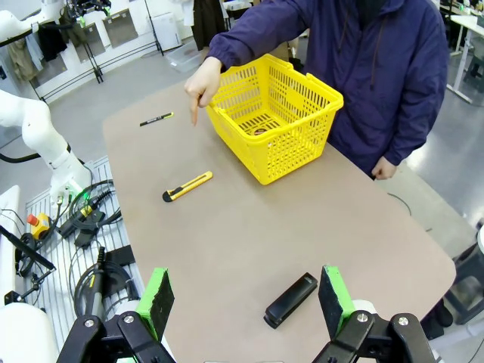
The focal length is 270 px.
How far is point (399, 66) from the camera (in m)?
0.510
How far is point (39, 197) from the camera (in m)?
1.006
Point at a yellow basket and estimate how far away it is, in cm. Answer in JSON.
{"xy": [274, 116], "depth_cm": 84.3}
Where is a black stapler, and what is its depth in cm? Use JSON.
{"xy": [291, 300], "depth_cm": 45.4}
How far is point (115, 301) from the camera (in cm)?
67.4
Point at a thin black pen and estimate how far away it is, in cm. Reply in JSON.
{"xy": [156, 118], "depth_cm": 96.1}
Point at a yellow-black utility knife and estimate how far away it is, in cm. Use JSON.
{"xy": [187, 187], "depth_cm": 70.5}
